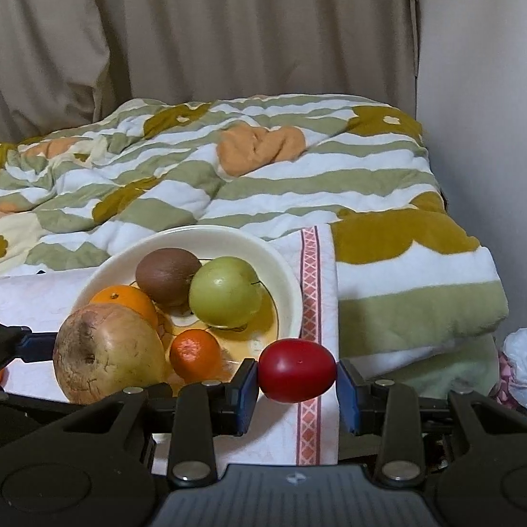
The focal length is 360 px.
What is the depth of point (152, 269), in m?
0.273
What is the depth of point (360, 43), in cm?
108.4
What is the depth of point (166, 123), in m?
1.020
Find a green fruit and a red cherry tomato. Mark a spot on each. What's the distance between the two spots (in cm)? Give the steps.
Green fruit: at (224, 293), depth ≈ 24.5 cm
Red cherry tomato: at (296, 371), depth ≈ 13.1 cm
Difference across the image ≈ 5.5 cm
Depth difference = 24.5 - 13.1 = 11.4 cm
Total distance = sqrt(difference across the image^2 + depth difference^2) = sqrt(5.5^2 + 11.4^2) = 12.7 cm
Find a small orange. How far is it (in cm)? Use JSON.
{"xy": [137, 298], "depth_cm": 24.9}
